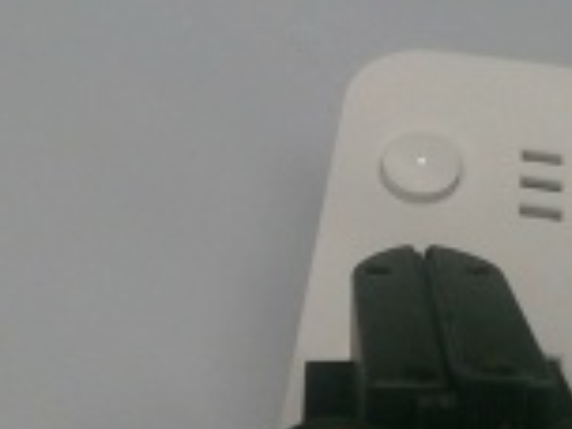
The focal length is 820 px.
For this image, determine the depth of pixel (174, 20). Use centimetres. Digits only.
22.3
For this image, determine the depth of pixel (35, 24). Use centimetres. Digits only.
22.2
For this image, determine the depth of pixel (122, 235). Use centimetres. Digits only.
18.3
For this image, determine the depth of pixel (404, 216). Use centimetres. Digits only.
15.1
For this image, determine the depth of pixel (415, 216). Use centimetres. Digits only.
15.1
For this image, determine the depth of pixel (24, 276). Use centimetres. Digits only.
17.7
